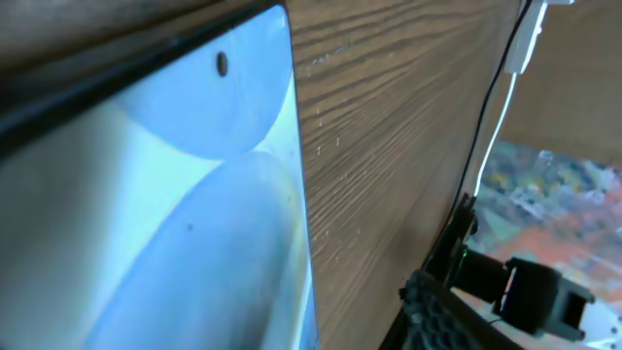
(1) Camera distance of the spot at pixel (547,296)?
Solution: Approximately 37.6 cm.
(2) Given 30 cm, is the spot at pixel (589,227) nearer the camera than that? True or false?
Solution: false
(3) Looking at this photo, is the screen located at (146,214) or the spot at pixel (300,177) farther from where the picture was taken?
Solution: The spot at pixel (300,177).
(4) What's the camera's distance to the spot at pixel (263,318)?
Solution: Depth: 10.9 cm.
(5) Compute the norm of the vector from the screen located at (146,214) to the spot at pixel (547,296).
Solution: approx 46.9 cm
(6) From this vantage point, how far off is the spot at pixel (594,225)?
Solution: 84.7 cm.
